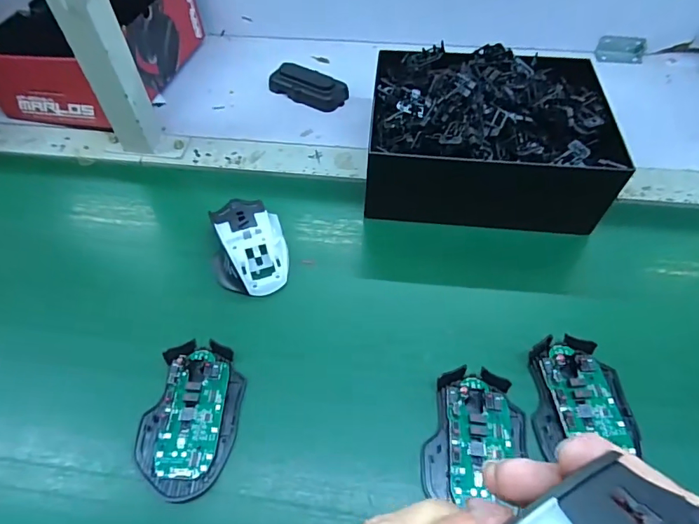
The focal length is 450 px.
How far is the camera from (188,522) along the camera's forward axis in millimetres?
304

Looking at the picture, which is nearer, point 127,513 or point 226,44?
point 127,513

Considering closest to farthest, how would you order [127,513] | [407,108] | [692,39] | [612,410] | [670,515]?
[670,515] → [127,513] → [612,410] → [407,108] → [692,39]

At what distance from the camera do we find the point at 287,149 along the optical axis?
53.2 centimetres

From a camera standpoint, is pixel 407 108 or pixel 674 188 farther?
pixel 674 188

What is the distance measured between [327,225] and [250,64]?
12.59 inches

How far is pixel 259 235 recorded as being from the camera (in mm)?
418

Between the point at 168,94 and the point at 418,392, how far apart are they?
0.497 m

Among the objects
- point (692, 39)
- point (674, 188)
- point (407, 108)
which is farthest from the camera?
point (692, 39)

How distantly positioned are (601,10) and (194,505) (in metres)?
0.887

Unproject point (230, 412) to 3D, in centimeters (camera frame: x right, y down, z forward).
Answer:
(-9.4, 11.9, 34.7)

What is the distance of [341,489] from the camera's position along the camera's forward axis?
0.322m

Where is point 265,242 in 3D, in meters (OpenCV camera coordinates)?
(-0.080, -0.018, 0.417)

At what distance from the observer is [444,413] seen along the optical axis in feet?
1.141

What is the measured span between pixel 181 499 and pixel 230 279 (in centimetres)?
18.3

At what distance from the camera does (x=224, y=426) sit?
339 millimetres

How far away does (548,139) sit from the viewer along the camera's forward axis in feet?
1.439

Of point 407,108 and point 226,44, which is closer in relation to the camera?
point 407,108

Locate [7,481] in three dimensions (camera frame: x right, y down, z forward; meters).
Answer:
(-0.251, 0.161, 0.313)

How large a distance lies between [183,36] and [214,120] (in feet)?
0.491

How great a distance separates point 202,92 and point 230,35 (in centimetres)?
15.0

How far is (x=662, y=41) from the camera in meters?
0.686

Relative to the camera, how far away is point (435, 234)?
48.0 centimetres
